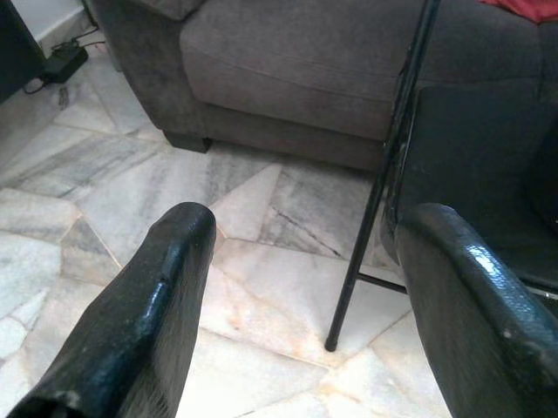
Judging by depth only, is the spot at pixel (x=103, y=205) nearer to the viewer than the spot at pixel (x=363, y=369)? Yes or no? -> No.
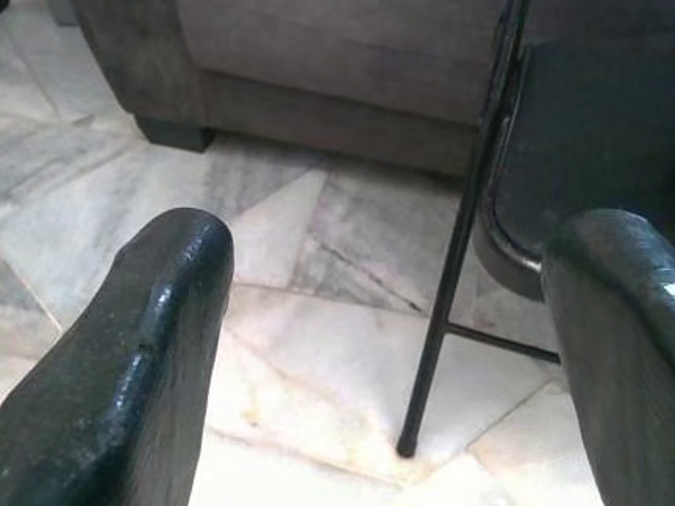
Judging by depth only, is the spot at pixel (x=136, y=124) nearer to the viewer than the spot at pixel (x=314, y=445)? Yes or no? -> No.
